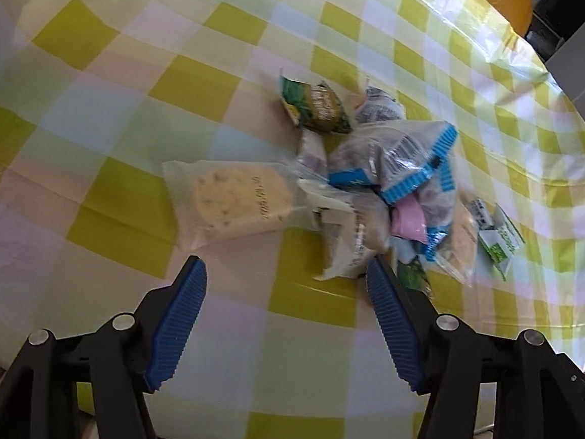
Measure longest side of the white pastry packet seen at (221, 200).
It's 69 mm long.
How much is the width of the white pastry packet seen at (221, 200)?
Maybe 41 mm.
